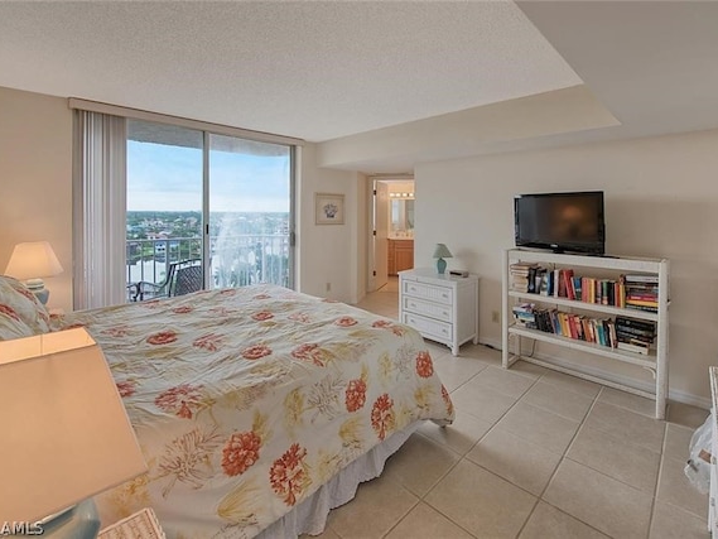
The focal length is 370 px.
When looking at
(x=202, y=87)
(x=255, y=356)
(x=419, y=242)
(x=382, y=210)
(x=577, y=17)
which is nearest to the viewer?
(x=577, y=17)

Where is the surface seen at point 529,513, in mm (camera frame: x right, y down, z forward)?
(789, 1127, 1712)

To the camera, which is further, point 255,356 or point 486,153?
point 486,153

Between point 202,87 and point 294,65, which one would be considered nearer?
point 294,65

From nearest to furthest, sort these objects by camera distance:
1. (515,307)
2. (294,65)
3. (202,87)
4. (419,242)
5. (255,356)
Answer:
(255,356)
(294,65)
(202,87)
(515,307)
(419,242)

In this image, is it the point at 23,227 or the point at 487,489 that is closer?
the point at 487,489

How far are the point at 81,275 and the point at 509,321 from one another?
3.91m

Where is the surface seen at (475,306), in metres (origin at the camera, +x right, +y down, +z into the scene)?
(1.22, 0.38, 3.88)

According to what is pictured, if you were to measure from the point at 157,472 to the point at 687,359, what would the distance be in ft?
11.3

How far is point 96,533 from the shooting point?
84 cm

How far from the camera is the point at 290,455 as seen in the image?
1527mm

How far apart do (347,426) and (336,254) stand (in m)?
3.77

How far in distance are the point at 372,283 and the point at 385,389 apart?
15.2ft

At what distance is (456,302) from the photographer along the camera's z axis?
11.7ft

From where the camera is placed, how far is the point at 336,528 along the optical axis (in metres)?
1.63

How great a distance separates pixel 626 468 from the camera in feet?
6.56

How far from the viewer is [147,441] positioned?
3.89 feet

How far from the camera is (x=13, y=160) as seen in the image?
2.88m

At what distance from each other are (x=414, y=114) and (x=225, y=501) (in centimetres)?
319

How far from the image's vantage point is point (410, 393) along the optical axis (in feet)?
6.82

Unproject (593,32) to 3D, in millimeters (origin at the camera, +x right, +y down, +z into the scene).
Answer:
(814, -822, 1282)

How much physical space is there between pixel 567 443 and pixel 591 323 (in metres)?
1.10

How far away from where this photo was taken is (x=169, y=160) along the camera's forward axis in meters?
3.79
